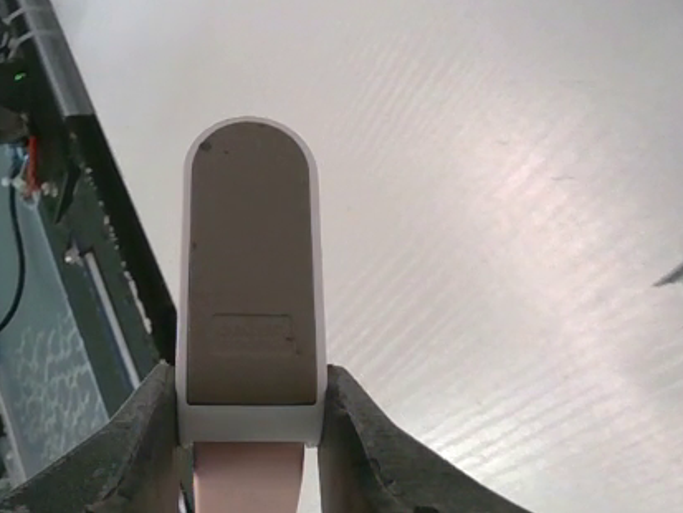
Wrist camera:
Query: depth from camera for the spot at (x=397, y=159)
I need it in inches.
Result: Its depth is about 9.9 inches.
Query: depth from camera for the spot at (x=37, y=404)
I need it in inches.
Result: Its depth is about 26.8 inches.
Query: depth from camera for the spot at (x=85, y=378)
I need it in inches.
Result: Its depth is about 21.5 inches.
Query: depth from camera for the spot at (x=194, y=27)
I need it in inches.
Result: Its depth is about 13.7 inches.
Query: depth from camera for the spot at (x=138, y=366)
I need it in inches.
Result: Its depth is about 18.1 inches.
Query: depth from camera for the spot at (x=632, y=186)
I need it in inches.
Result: Its depth is about 7.4 inches.
